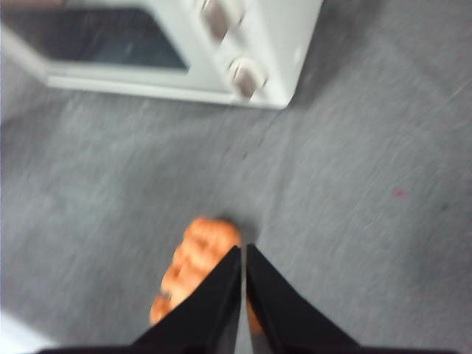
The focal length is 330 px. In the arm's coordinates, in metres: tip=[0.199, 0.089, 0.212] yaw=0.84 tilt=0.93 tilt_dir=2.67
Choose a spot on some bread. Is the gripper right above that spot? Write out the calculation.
Bread: at (195, 270)
Going straight down, the gripper lands at: (314, 318)
Error right in the image ≈ -0.096 m
Error up in the image ≈ 0.038 m
Image right, in the arm's axes = (cos(yaw), sin(yaw)) = (cos(0.84), sin(0.84)) = (0.667, 0.745)
Image up, in the arm's axes = (-sin(yaw), cos(yaw)) = (-0.745, 0.667)
Move = error right * image right + error up * image up = -0.096 * (0.667, 0.745) + 0.038 * (-0.745, 0.667) = (-0.092, -0.046) m
Target = tip + move = (0.199, 0.089) + (-0.092, -0.046) = (0.107, 0.043) m
Length of the move = sqrt((-0.092)^2 + (-0.046)^2) = 0.103 m
Lined up (within 0.02 m)? 0.103 >= 0.02, so no
